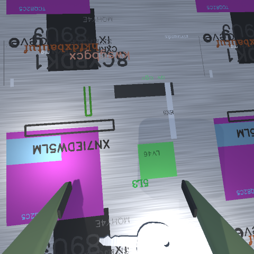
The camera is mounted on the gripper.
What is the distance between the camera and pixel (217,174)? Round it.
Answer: Around 0.15m.
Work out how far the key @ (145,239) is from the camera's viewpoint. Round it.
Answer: Around 0.13m.
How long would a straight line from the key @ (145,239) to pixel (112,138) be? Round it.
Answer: Around 0.07m.
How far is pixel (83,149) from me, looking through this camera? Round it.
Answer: Around 0.14m.
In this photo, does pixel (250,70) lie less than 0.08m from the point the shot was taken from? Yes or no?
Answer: No.
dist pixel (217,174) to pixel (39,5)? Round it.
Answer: Around 0.19m.
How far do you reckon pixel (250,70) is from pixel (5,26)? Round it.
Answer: Around 0.19m.
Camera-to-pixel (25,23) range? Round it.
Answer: Around 0.15m.
